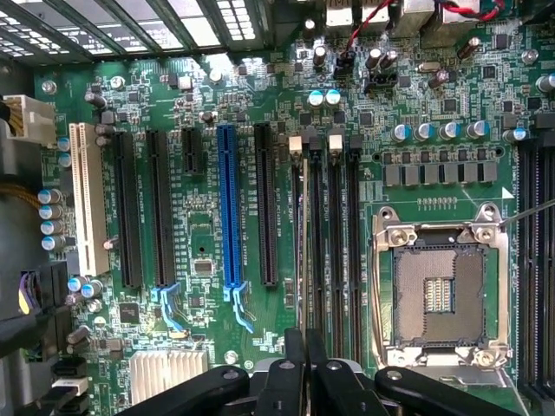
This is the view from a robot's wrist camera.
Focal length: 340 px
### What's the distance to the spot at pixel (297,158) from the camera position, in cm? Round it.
approx. 18 cm

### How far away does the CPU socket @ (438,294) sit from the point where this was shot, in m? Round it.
approx. 0.19 m

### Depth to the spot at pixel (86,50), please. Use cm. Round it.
approx. 19 cm

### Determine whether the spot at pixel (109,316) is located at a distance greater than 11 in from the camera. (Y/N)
N

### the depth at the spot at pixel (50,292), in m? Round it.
approx. 0.19 m

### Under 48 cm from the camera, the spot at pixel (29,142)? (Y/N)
Y

